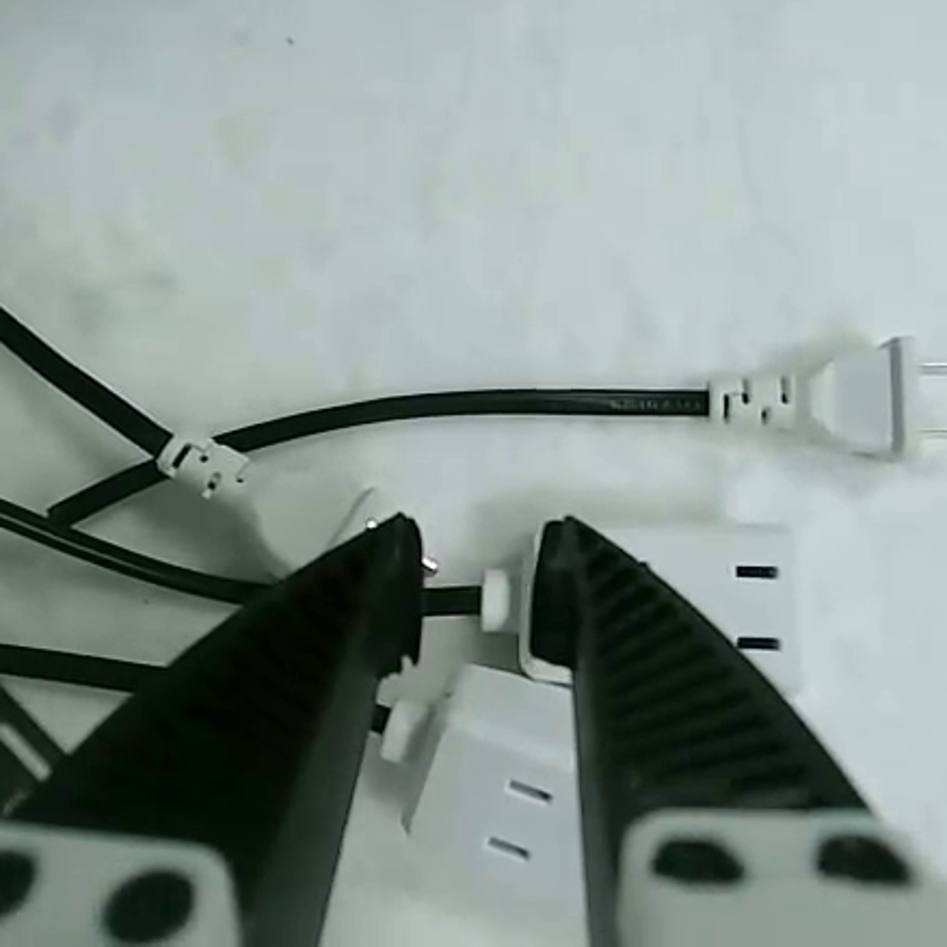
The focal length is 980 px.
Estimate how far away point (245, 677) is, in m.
0.107
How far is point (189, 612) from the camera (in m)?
0.189
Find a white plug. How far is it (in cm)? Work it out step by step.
Pixel: (852, 401)
Opposite edges: (843, 354), (866, 455)
Span in the image = √((866 − 843)² + (455 − 354)²) = 104 px
Actual span ≈ 2.0 cm
Distance = focal length × actual span ÷ span in the image = 980 × 2.0 ÷ 104 = 18.8 cm
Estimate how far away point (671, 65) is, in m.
0.214
